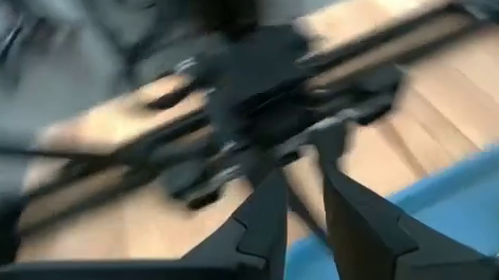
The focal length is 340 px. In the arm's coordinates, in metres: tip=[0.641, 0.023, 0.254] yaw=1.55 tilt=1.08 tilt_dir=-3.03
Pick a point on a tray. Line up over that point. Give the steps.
Tray: pixel (463, 190)
Spot straight below the gripper: below the picture
Error right in the picture ≈ 0.127 m
Error up in the picture ≈ 0.124 m
Picture right, in the arm's axes = (cos(yaw), sin(yaw)) = (cos(1.55), sin(1.55)) = (0.021, 1.000)
Picture up, in the arm's axes = (-sin(yaw), cos(yaw)) = (-1.000, 0.021)
Move = error right * picture right + error up * picture up = 0.127 * (0.021, 1.000) + 0.124 * (-1.000, 0.021) = (-0.121, 0.130) m
New position = tip + move = (0.641, 0.023) + (-0.121, 0.130) = (0.520, 0.153) m
Distance to move = sqrt((-0.121)^2 + 0.130^2) = 0.178 m
Lined up before the move (within 0.02 m)? 0.178 >= 0.02, so no
